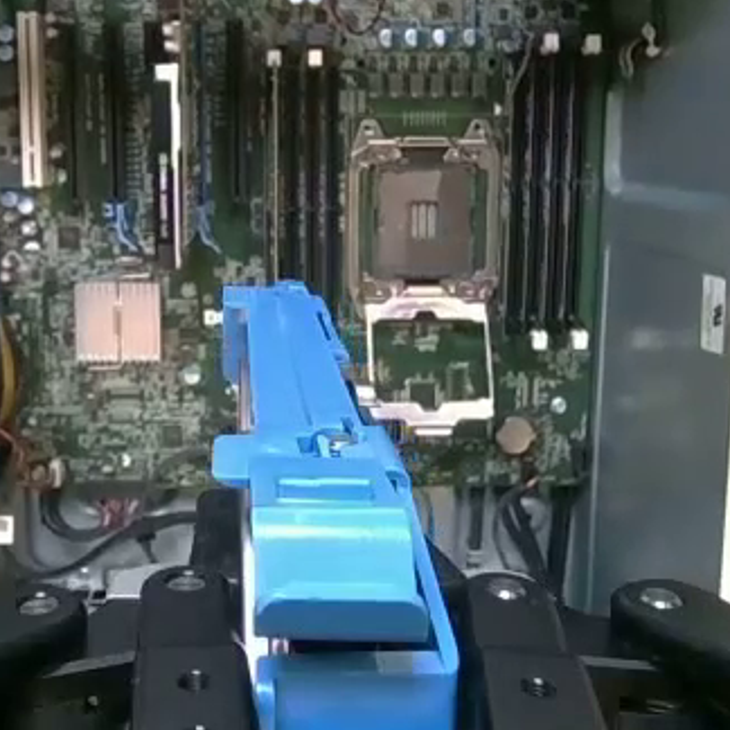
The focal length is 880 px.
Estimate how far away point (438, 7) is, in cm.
43.8
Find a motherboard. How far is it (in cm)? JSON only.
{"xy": [345, 109], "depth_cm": 44.5}
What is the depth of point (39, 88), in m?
0.431
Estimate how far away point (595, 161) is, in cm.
44.8
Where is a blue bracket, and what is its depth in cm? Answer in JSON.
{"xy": [345, 573], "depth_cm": 9.9}
